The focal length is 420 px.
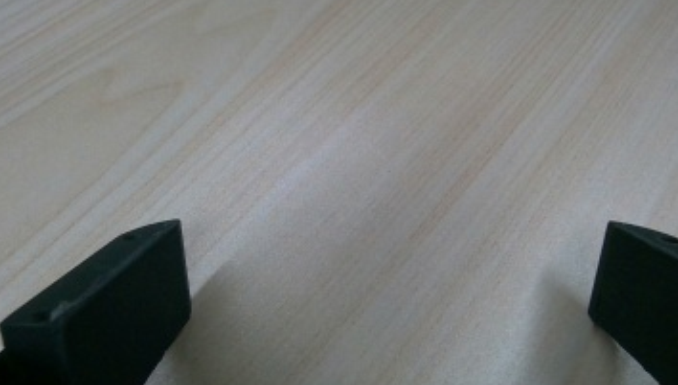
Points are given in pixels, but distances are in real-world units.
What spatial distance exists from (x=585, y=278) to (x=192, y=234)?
0.323ft

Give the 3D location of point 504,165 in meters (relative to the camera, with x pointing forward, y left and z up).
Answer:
(0.114, -0.046, 0.007)

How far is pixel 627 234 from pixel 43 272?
0.130m

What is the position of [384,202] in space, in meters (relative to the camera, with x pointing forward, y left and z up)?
(0.110, -0.012, -0.003)

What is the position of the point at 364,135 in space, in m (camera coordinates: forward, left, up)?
(0.120, -0.008, 0.016)

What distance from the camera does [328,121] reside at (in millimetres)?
123

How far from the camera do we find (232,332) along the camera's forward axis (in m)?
0.095

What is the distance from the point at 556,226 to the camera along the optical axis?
0.345 ft

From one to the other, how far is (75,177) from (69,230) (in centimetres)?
1.6

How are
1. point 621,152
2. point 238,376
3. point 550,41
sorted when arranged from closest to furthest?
point 238,376 → point 621,152 → point 550,41

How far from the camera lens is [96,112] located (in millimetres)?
127

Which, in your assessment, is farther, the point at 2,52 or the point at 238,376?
the point at 2,52

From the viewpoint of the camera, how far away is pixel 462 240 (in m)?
0.104

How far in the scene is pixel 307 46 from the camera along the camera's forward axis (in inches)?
5.41

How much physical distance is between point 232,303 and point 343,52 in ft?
0.279

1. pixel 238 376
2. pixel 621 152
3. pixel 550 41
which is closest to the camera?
pixel 238 376

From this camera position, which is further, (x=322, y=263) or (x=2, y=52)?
(x=2, y=52)

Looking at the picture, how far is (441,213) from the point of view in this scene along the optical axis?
0.108 meters

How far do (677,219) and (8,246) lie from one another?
173mm

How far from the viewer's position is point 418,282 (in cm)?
9.9

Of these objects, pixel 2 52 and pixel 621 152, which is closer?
pixel 621 152

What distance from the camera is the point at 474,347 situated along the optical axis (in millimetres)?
92

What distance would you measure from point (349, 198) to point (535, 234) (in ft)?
0.160
